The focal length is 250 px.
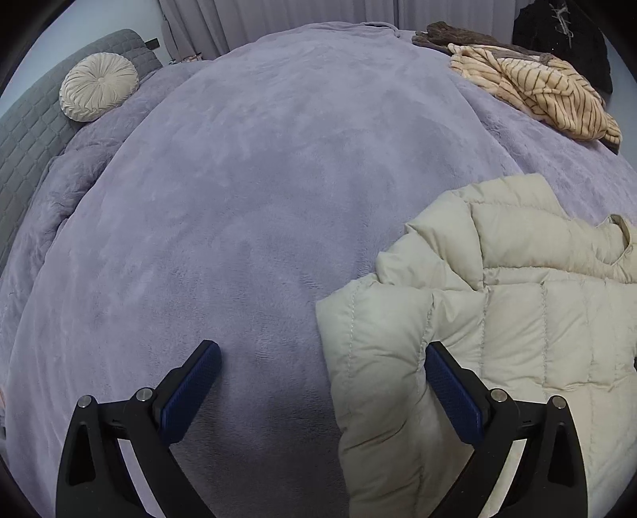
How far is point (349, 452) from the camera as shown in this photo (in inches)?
3.23

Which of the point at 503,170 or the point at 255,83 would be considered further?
the point at 255,83

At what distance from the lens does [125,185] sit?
22.2 cm

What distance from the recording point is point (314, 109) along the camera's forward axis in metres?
0.211

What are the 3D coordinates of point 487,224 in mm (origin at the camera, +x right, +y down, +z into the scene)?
(92, -26, 112)

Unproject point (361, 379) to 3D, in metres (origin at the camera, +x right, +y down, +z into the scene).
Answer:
(0.016, 0.042, 0.088)

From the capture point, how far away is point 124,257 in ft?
0.533

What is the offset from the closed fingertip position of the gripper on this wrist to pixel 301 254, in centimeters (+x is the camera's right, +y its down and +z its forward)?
(-1.1, -4.5, 0.9)

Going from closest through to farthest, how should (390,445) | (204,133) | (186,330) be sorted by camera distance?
(390,445)
(186,330)
(204,133)

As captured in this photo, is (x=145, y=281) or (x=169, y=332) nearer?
(x=169, y=332)

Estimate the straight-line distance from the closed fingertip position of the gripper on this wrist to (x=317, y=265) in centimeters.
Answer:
3.8

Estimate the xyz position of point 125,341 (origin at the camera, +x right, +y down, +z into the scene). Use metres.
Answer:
(-0.135, 0.048, 0.125)

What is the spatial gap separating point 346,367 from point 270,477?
71 mm

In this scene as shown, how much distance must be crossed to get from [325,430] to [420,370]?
0.169ft

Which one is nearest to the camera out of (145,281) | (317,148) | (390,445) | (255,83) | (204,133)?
(390,445)

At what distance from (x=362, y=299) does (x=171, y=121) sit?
39.9 cm

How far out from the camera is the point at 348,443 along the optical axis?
8.3 cm

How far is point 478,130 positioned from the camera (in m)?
0.188

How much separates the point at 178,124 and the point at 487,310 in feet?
1.341

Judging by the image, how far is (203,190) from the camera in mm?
179

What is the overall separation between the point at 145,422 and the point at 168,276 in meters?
0.117

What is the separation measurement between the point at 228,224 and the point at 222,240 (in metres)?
0.013

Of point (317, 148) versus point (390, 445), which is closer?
point (390, 445)

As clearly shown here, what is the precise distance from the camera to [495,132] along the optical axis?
204 mm

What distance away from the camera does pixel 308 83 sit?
249mm

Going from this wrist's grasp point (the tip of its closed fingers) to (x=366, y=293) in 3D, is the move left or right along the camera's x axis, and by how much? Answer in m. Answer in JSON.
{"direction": "right", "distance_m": 0.019}

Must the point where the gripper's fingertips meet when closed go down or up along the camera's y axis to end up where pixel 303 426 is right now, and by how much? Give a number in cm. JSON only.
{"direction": "down", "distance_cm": 3.8}
